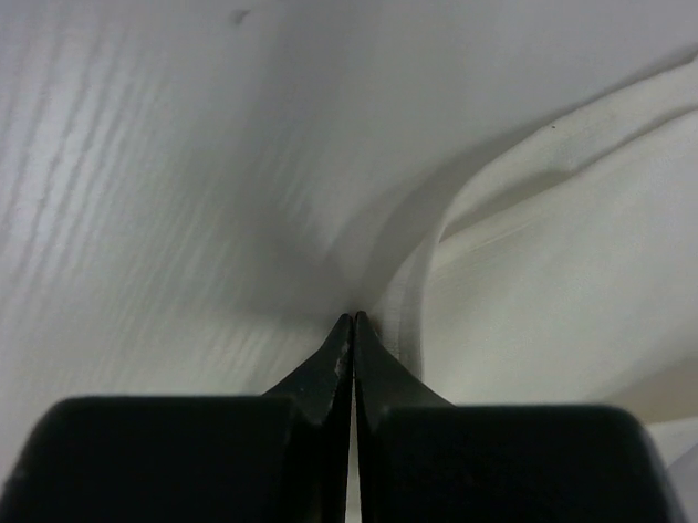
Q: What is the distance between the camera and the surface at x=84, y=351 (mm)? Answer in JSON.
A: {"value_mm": 125}
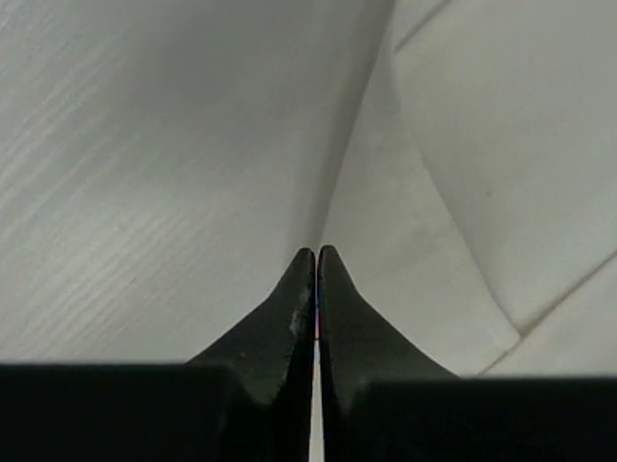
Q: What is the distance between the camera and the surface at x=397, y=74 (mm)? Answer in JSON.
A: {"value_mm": 183}
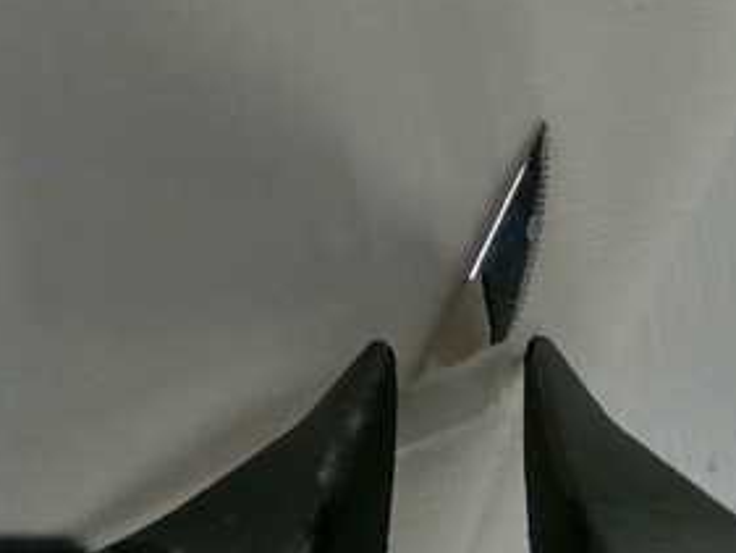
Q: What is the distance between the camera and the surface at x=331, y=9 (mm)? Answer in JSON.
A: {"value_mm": 141}
